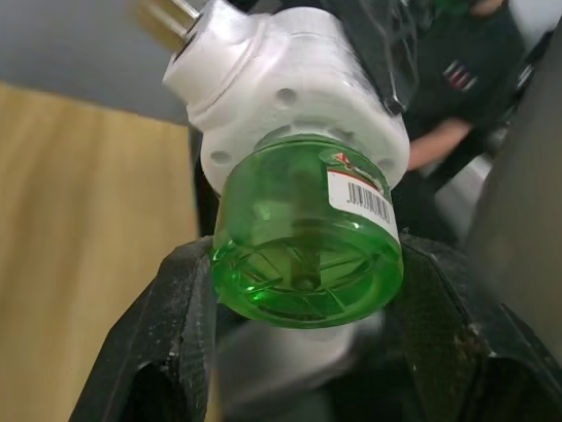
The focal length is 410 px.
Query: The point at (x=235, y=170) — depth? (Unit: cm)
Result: around 9.7 cm
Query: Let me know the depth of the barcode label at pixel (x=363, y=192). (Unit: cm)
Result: around 8.5 cm
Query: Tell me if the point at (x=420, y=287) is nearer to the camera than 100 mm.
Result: yes
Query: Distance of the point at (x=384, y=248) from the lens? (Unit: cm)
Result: around 8.0 cm
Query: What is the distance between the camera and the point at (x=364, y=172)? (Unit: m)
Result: around 0.089 m
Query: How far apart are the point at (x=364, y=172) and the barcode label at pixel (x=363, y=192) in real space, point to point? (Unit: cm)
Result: around 0.6 cm
